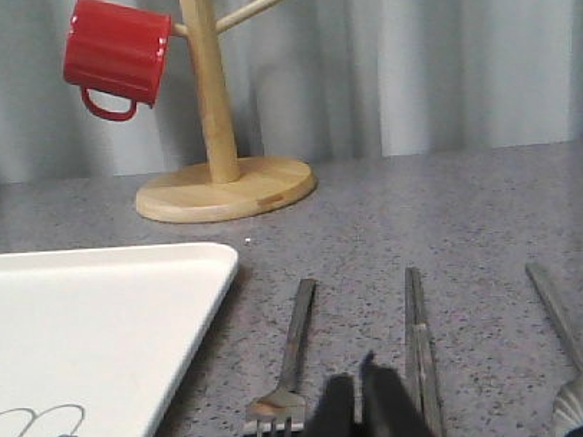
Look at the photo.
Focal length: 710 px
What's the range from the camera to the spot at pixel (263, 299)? 403 millimetres.
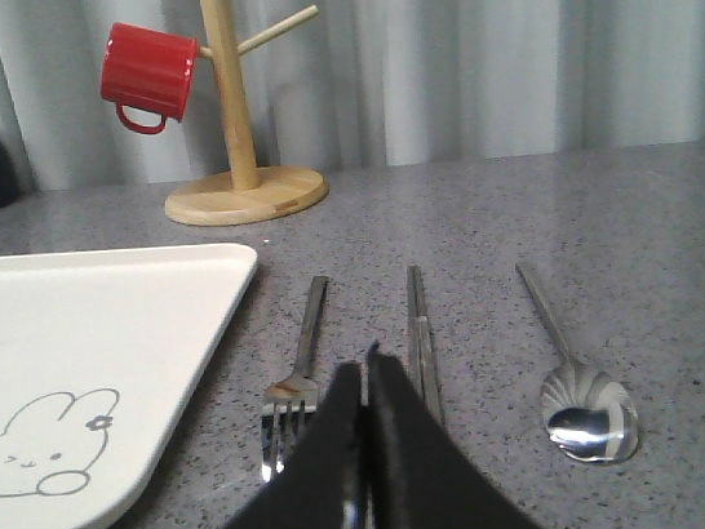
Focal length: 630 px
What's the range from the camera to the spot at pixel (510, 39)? 614 millimetres.
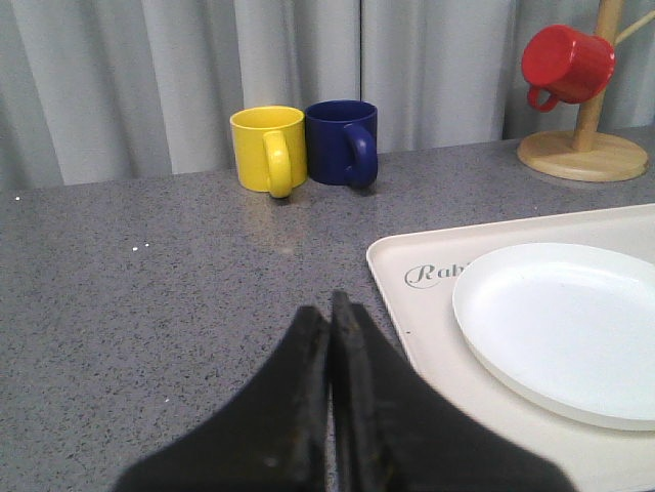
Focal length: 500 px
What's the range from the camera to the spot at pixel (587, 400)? 311 millimetres.
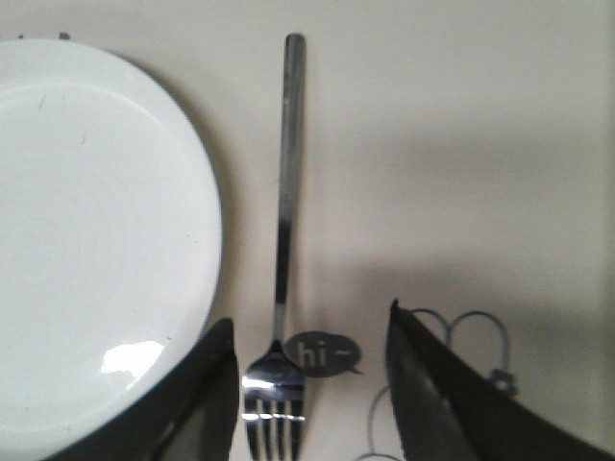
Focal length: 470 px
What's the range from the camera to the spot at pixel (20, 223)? 218 millimetres.
